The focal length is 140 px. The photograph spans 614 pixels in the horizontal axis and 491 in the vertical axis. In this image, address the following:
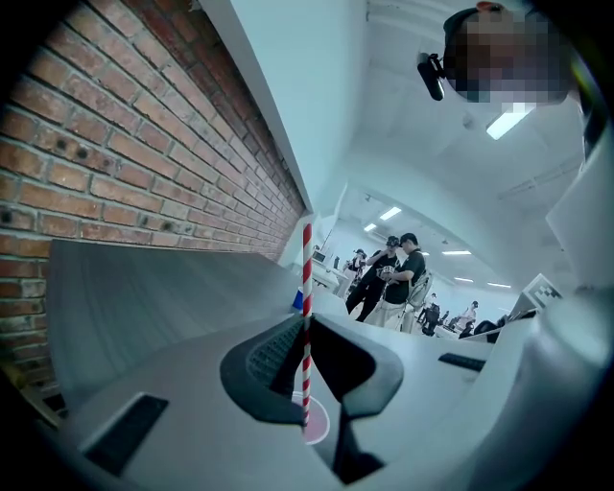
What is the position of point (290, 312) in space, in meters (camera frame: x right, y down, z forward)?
(-0.071, 0.274, 0.552)

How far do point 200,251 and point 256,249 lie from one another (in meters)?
0.615

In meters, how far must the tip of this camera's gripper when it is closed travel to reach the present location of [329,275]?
1.853

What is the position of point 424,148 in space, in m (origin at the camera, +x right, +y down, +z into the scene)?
(2.016, -1.667, 1.830)

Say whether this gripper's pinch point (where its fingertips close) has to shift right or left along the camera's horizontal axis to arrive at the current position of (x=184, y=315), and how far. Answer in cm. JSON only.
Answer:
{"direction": "left", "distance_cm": 29.2}

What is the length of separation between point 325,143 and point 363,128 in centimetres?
163.3

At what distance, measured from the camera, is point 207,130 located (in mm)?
386

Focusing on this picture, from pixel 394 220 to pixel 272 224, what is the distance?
15.077ft

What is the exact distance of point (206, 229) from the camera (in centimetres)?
62.5

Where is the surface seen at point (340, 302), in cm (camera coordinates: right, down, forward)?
(24.3, 43.9, 103.5)

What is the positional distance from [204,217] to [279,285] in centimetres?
52.4

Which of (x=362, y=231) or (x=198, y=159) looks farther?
(x=362, y=231)

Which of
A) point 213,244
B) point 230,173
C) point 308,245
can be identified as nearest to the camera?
point 308,245

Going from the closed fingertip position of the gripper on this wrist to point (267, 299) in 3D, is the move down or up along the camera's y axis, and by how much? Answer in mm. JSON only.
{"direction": "down", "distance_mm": 173}

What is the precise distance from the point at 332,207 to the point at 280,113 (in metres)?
1.556

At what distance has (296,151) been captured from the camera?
777 mm

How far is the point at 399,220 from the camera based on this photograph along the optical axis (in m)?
4.357

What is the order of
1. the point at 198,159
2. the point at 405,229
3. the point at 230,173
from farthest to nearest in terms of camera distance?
the point at 405,229 → the point at 230,173 → the point at 198,159

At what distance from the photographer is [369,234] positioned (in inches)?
204.32

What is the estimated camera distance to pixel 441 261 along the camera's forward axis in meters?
4.492

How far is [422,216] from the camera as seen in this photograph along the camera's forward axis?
1891 mm

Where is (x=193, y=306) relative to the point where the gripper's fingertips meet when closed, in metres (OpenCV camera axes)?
(-0.302, 0.107, 0.190)

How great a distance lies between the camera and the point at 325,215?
7.444 feet

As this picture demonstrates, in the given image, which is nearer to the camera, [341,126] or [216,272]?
[216,272]

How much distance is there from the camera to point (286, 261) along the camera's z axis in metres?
2.003

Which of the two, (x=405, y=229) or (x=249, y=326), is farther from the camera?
(x=405, y=229)

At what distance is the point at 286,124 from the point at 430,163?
2.639 meters
